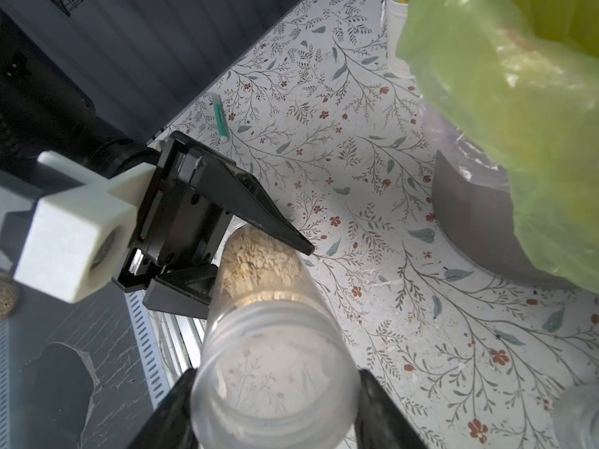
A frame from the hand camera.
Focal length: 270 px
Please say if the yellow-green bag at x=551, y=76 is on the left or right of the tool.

right

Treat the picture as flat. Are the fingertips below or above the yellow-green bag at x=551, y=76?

below

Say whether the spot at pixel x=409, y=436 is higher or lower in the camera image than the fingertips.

lower

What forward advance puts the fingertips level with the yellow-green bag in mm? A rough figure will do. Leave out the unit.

48

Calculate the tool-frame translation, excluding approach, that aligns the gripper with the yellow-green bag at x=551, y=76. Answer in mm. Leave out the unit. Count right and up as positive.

97, 92

